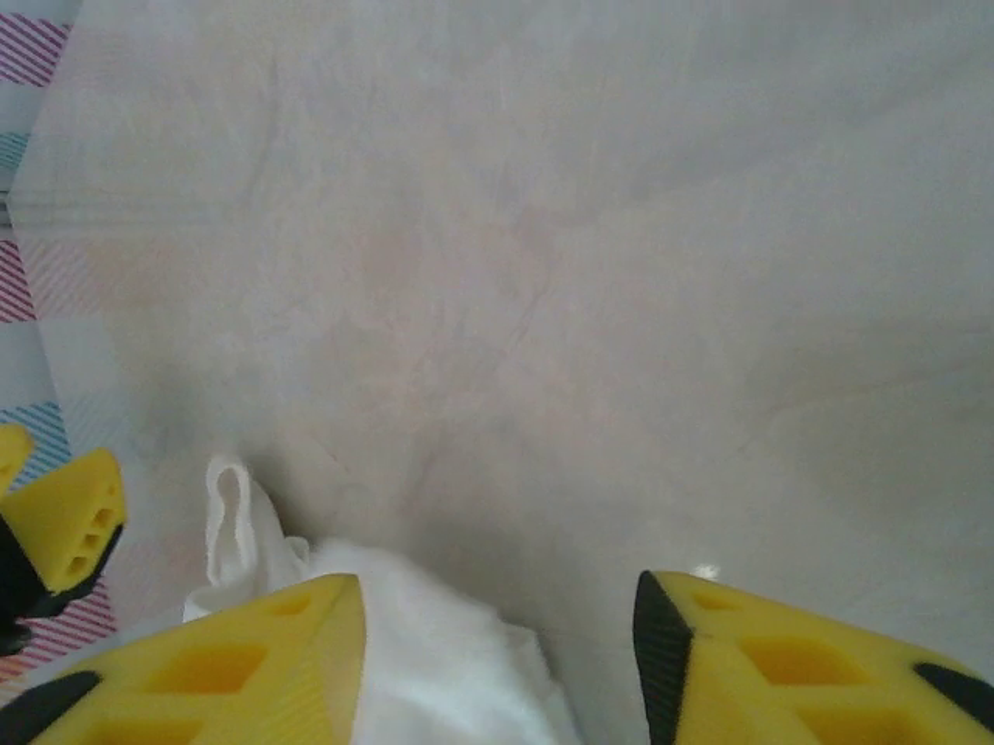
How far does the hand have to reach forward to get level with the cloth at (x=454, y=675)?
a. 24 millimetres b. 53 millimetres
b

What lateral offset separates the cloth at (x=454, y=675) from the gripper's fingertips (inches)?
0.5 inches left.

